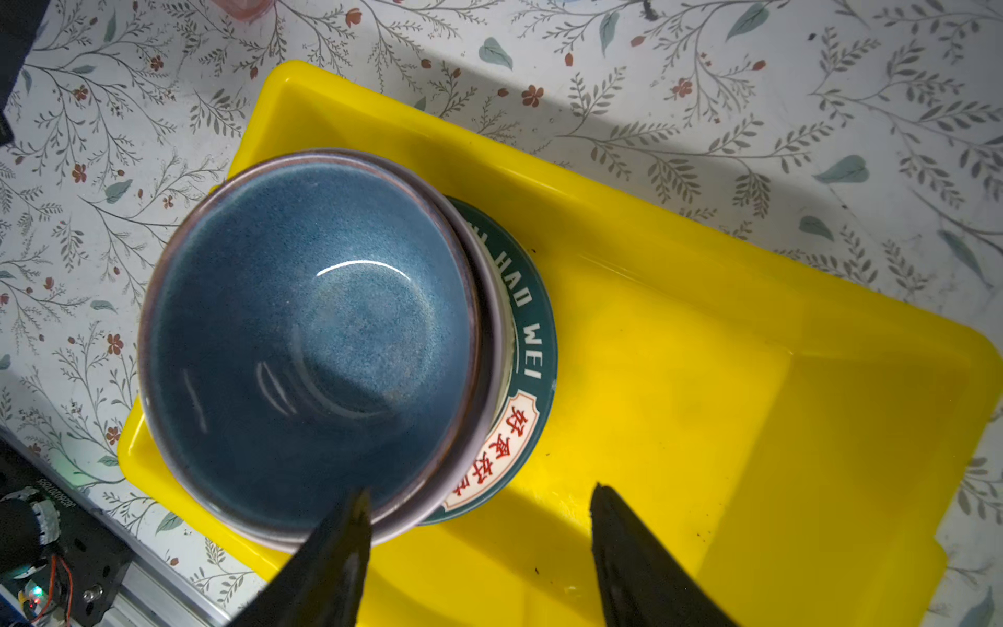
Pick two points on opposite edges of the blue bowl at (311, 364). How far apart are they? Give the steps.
Physical span ≈ 13.9 cm
Edges: (140, 358), (480, 335)
Span in pixels = √((480 - 140)² + (358 - 335)²) = 341 px
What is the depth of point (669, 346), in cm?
24.1
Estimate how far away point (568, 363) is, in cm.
25.2
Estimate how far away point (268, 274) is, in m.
0.18
